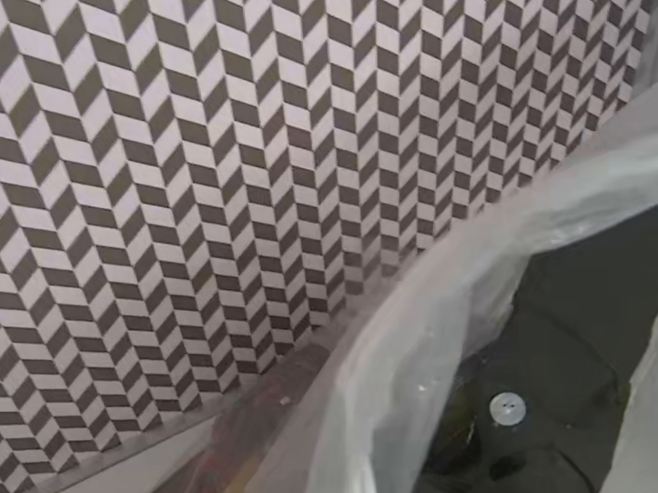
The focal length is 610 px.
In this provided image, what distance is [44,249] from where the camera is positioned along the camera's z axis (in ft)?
1.536

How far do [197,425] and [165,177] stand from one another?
286mm

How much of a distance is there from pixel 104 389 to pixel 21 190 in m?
0.222

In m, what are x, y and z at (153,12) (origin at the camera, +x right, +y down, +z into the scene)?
(-0.127, -0.156, 0.431)

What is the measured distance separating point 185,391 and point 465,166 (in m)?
0.392

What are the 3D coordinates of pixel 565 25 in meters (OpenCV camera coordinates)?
(0.238, -0.215, 0.703)

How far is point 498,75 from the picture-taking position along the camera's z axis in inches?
26.85

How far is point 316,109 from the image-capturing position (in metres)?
0.562

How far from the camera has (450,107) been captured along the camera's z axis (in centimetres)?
66.4

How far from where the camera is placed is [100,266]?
506 mm

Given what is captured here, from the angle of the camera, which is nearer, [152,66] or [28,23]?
[28,23]

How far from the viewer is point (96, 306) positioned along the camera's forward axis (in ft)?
1.716

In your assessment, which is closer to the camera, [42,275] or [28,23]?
[28,23]

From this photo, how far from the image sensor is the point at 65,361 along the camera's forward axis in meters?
0.530

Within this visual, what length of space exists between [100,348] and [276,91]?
27.3cm

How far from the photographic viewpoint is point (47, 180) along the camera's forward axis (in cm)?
44.4
